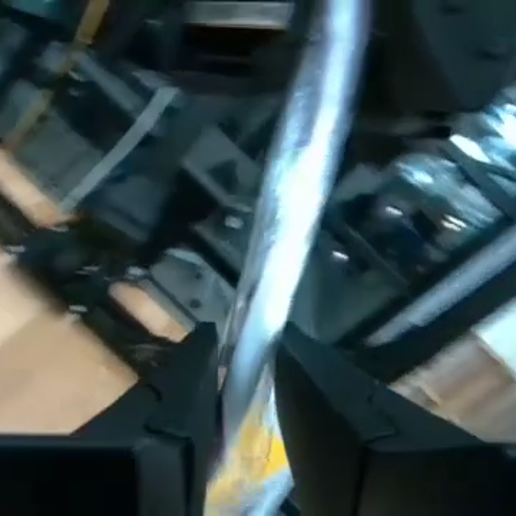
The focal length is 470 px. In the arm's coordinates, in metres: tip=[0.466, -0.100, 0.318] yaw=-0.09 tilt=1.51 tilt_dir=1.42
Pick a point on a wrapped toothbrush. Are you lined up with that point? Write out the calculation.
Wrapped toothbrush: at (288, 215)
Spot straight below the gripper: below the image
Error right in the image ≈ -0.015 m
Error up in the image ≈ 0.002 m
Image right, in the arm's axes = (cos(yaw), sin(yaw)) = (cos(-0.09), sin(-0.09)) = (0.996, -0.090)
Image up, in the arm's axes = (-sin(yaw), cos(yaw)) = (0.090, 0.996)
Move = error right × image right + error up × image up = -0.015 × (0.996, -0.090) + 0.002 × (0.090, 0.996) = (-0.015, 0.003) m
Goal = tip + move = (0.466, -0.100) + (-0.015, 0.003) = (0.451, -0.097) m
Distance to move = √((-0.015)² + 0.003²) = 0.015 m
Lined up (within 0.02 m)? 0.015 < 0.02, so yes
